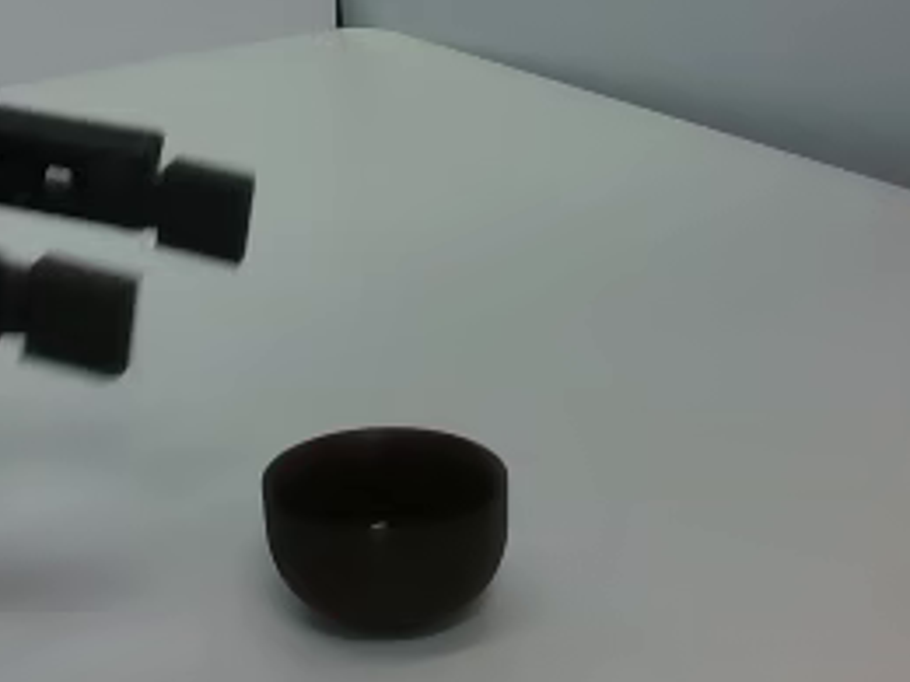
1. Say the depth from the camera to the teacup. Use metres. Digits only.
0.454
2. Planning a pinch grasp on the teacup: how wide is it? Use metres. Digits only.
0.048
